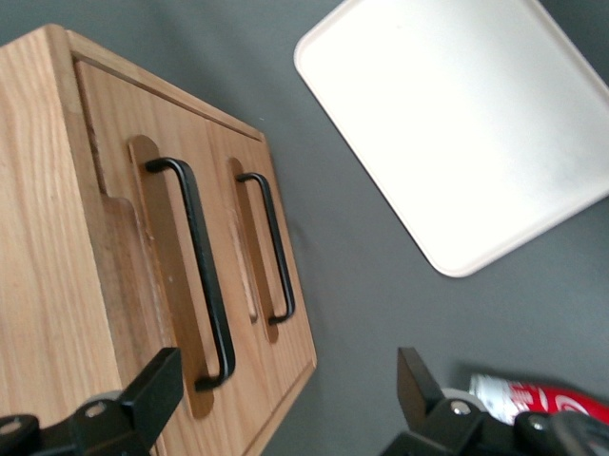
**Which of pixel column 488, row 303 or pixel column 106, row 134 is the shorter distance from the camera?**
pixel column 106, row 134

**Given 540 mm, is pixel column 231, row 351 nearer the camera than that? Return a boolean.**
True

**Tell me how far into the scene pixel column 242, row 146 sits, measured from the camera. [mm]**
446

